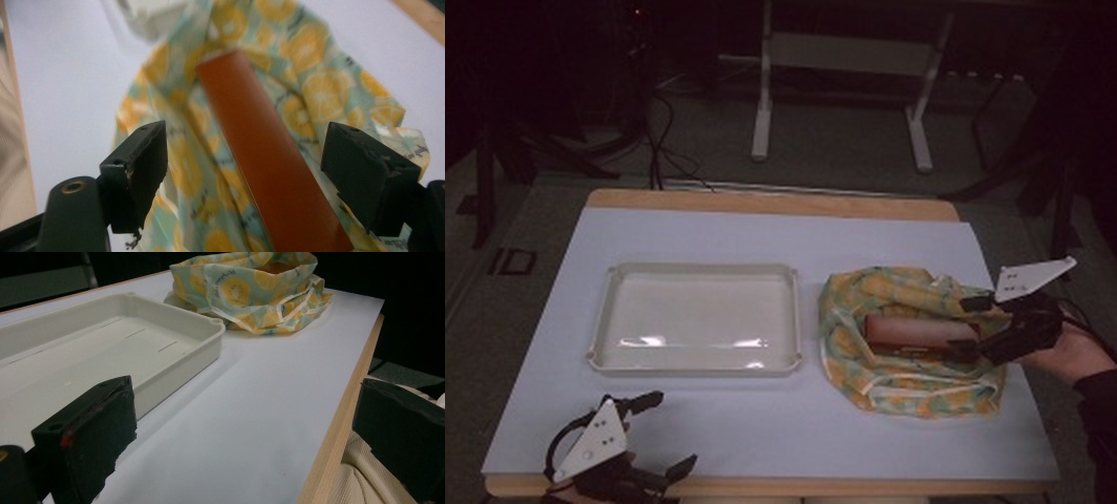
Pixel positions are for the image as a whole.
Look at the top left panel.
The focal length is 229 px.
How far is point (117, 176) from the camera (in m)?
0.067
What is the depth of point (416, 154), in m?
0.169
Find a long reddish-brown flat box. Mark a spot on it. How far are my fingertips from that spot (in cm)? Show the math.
Where the fingertips would meet: pixel (239, 139), depth ≈ 11.2 cm
Long reddish-brown flat box: pixel (268, 157), depth ≈ 17.6 cm
Forward = object depth - fingertip depth = 17.6 - 11.2 = 6.4 cm
Right of the fingertips ≈ 2.7 cm
Down from the fingertips ≈ 1.8 cm
Total distance = √(forward² + right² + down²) = √(6.4² + 2.7² + 1.8²) = 7.2 cm
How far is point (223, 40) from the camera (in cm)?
25.6
